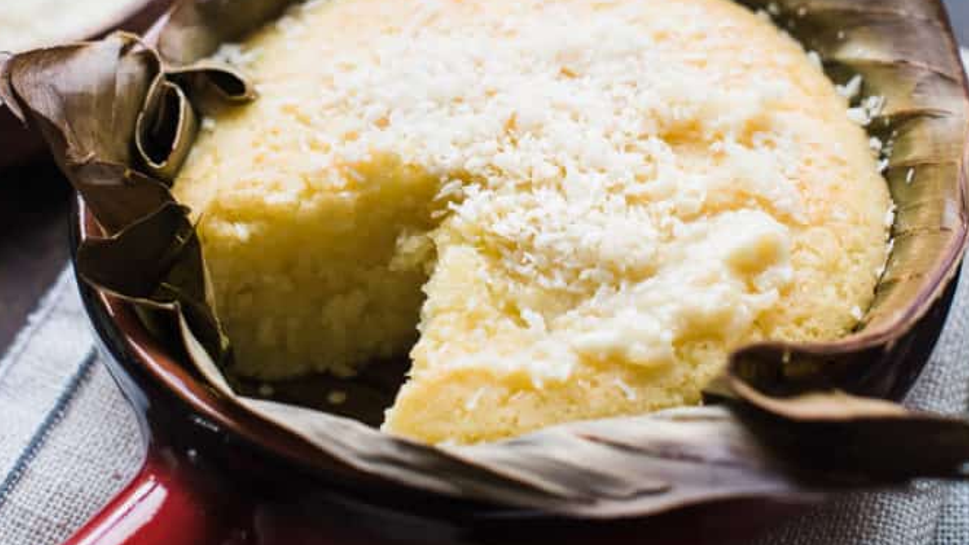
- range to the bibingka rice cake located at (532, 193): 0.539 m
